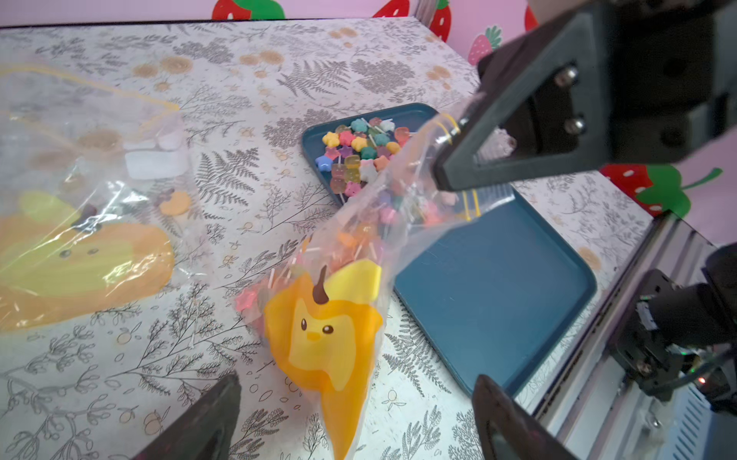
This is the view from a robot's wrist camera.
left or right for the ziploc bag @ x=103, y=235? left
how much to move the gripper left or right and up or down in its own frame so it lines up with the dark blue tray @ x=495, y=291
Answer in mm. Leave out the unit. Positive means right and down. 160, 101
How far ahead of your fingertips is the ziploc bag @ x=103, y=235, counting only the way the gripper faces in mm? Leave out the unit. 150
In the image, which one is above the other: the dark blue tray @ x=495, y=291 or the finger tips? the dark blue tray @ x=495, y=291
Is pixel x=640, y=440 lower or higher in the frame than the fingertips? lower
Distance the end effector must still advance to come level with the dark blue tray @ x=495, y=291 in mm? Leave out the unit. 181
